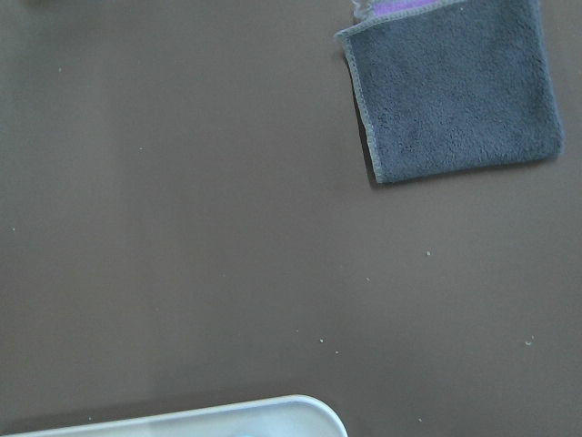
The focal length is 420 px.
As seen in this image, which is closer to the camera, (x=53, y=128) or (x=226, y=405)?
(x=226, y=405)

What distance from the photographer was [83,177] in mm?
344

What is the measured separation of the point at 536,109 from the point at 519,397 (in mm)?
188

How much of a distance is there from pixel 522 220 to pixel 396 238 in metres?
0.083

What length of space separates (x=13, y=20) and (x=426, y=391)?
453 mm

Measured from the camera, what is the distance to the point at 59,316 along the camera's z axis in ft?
1.112

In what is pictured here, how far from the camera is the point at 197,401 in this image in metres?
0.313

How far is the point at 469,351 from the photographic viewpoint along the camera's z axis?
28.1 cm

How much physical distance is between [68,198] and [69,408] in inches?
6.60

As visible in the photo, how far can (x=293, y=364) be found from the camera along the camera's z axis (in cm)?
30.2

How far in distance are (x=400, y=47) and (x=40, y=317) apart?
34.8 cm

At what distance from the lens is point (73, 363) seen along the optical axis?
0.334m

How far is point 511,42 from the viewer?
0.279m

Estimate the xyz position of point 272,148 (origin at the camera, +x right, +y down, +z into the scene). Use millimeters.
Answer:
(-15, -51, 316)

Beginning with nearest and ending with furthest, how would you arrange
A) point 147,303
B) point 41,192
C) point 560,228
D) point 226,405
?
point 560,228
point 226,405
point 147,303
point 41,192

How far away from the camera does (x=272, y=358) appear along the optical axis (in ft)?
1.000

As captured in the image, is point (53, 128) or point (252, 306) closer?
point (252, 306)

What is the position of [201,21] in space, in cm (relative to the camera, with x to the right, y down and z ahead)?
(-7.2, -15.5, 33.4)

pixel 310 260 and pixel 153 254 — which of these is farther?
pixel 153 254

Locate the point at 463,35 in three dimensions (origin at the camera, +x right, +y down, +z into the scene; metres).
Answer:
(0.117, -0.124, 0.287)

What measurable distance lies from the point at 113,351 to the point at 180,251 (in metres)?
0.095

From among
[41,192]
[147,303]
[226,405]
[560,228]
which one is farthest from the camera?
[41,192]

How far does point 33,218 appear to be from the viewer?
35.0 cm
